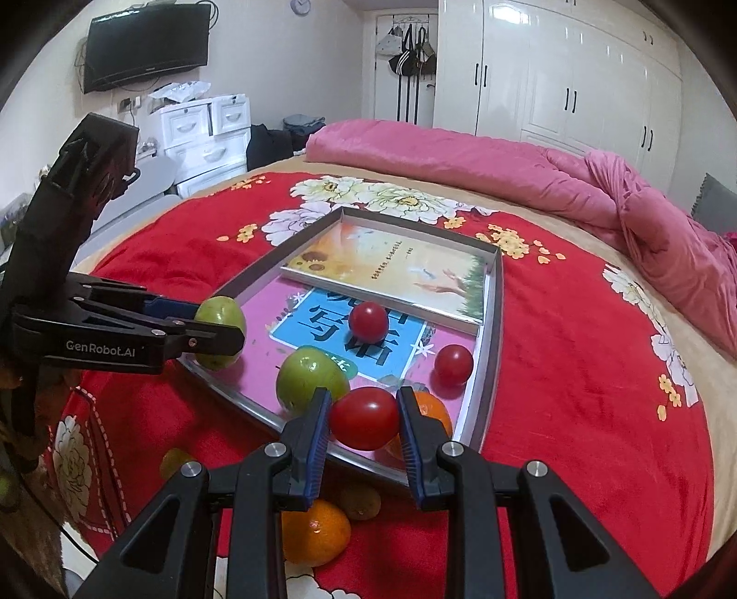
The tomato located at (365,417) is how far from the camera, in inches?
Roughly 4.0 inches
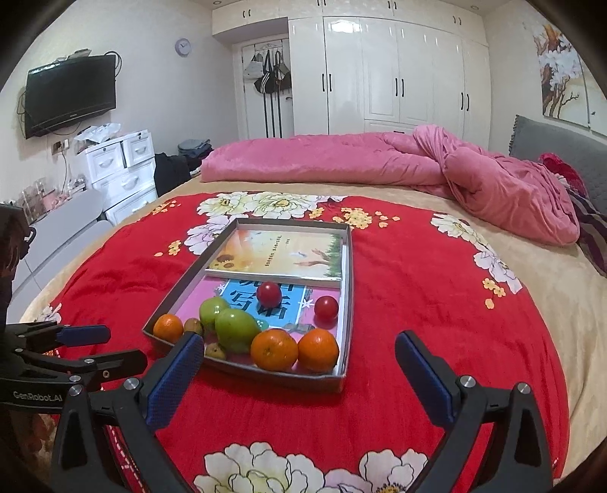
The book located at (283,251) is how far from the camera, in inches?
Roughly 14.9 inches
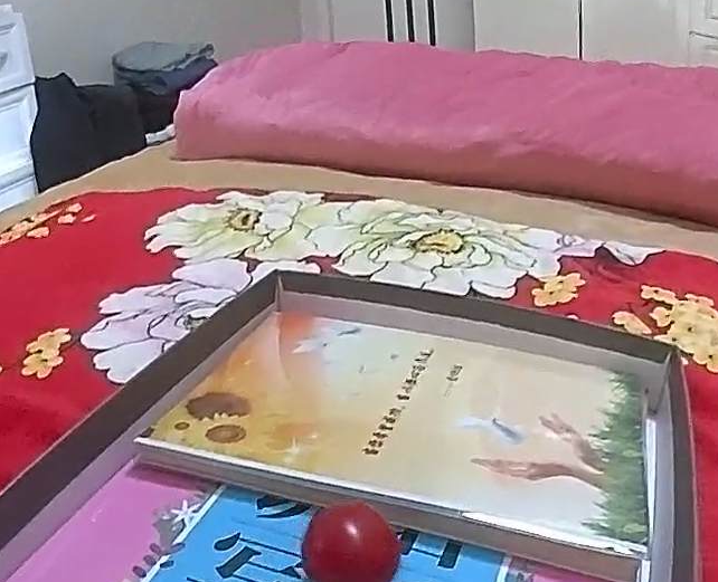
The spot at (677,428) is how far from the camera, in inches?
Roughly 10.4 inches
